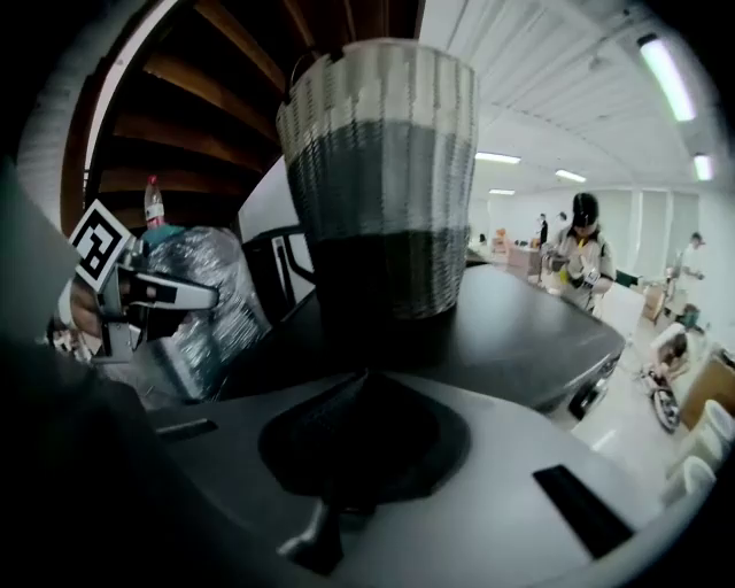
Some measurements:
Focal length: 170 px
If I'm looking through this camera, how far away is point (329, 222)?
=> 0.250 m
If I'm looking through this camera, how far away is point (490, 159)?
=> 2.647 m
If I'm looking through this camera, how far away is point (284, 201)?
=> 1.312 m
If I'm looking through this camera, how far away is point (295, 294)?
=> 1.026 m
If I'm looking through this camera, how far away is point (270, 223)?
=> 1.380 m
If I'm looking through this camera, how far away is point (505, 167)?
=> 2.838 m
